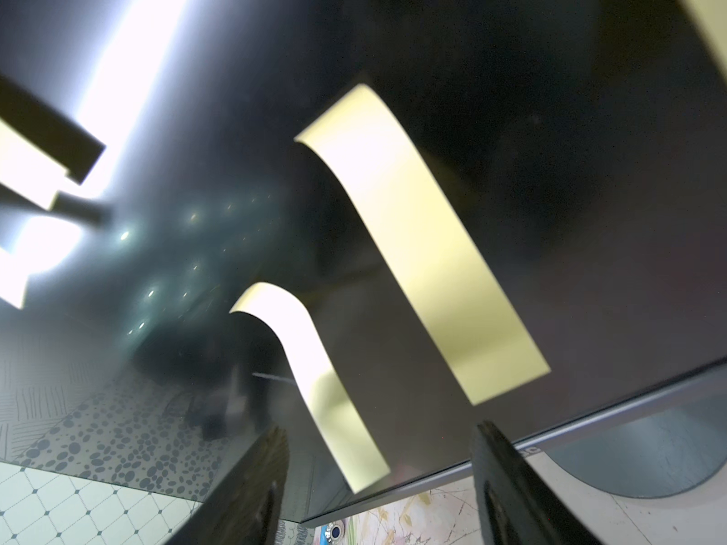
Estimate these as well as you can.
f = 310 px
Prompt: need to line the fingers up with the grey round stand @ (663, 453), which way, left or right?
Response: right

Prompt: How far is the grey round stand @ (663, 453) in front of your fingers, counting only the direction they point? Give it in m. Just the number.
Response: 0.106

